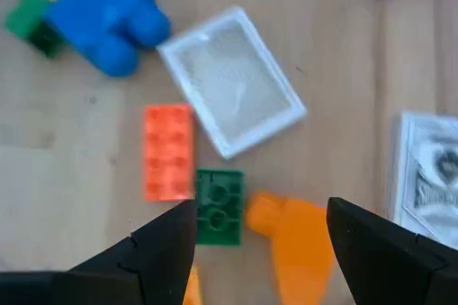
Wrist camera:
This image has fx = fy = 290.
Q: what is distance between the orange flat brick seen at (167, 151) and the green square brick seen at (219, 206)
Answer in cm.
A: ~4.8 centimetres.
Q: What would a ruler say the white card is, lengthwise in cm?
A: ~9.3 centimetres.
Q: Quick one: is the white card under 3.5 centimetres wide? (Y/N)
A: N.
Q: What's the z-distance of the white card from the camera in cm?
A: ~19.9 centimetres.
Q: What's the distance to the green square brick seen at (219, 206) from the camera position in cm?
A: ~18.3 centimetres.
